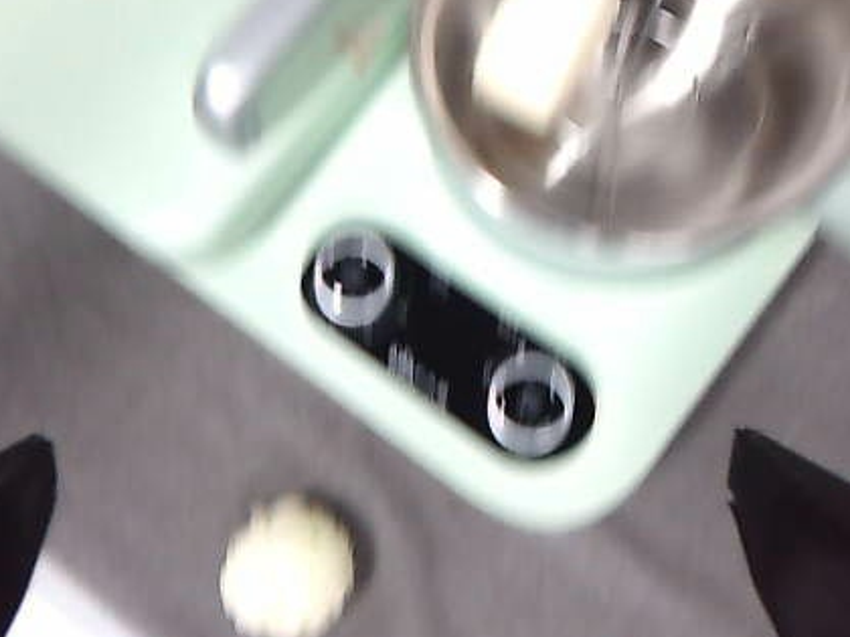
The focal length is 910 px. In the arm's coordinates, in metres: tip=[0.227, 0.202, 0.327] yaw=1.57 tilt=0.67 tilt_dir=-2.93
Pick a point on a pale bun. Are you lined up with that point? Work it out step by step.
Pale bun: pixel (288, 569)
Where the gripper would land, going straight down: (492, 495)
Offset right in the image ≈ -0.089 m
Offset up in the image ≈ -0.030 m
Image right, in the arm's axes = (cos(yaw), sin(yaw)) = (cos(1.57), sin(1.57)) = (0.001, 1.000)
Image up, in the arm's axes = (-sin(yaw), cos(yaw)) = (-1.000, 0.001)
Move = offset right · image right + offset up · image up = -0.089 · (0.001, 1.000) + (-0.030) · (-1.000, 0.001) = (0.030, -0.089) m
Target = tip + move = (0.227, 0.202) + (0.030, -0.089) = (0.257, 0.113) m
Distance to move = √(0.030² + (-0.089)²) = 0.094 m
Lined up (within 0.02 m)? 0.094 ≥ 0.02, so no
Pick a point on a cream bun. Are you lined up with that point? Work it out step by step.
Cream bun: pixel (547, 37)
Where the gripper would land, going straight down: (492, 495)
Offset right in the image ≈ 0.026 m
Offset up in the image ≈ 0.153 m
Image right, in the arm's axes = (cos(yaw), sin(yaw)) = (cos(1.57), sin(1.57)) = (0.001, 1.000)
Image up, in the arm's axes = (-sin(yaw), cos(yaw)) = (-1.000, 0.001)
Move = offset right · image right + offset up · image up = 0.026 · (0.001, 1.000) + 0.153 · (-1.000, 0.001) = (-0.153, 0.026) m
Target = tip + move = (0.227, 0.202) + (-0.153, 0.026) = (0.074, 0.228) m
Distance to move = √((-0.153)² + 0.026²) = 0.155 m
Lined up (within 0.02 m)? 0.155 ≥ 0.02, so no
